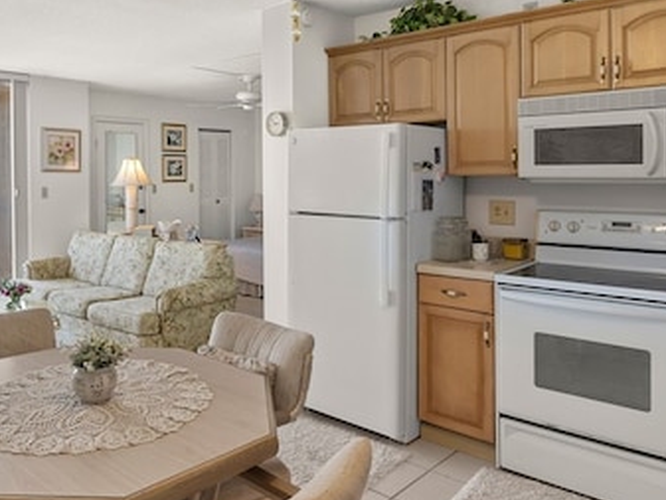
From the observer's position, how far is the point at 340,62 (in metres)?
3.62

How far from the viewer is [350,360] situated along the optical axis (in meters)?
3.28

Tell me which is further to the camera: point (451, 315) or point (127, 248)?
point (127, 248)

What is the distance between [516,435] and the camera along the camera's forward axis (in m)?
2.99

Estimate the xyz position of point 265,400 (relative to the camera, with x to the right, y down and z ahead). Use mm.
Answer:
(-205, 426, 1713)

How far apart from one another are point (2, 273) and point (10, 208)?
0.74 meters

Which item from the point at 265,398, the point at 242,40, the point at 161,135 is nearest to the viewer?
the point at 265,398

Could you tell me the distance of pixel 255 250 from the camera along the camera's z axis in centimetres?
634

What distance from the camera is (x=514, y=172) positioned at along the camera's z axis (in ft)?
10.4

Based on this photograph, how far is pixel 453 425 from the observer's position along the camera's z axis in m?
3.20

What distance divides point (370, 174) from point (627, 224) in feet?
4.02

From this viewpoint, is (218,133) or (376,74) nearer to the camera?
(376,74)

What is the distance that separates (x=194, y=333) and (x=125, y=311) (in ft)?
1.78

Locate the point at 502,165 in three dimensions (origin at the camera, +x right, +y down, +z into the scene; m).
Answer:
(0.85, -0.46, 3.19)

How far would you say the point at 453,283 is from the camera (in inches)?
123

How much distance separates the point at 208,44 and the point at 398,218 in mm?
2315

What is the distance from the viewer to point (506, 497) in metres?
2.82

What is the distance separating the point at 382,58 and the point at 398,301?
1444mm

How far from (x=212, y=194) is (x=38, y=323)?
6.05m

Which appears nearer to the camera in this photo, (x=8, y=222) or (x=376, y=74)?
(x=376, y=74)

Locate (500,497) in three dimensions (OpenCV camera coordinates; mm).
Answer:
(680, 1041, 2817)

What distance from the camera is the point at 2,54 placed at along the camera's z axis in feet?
13.9

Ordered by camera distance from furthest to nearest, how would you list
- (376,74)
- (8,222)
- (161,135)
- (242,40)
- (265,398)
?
(161,135), (8,222), (242,40), (376,74), (265,398)
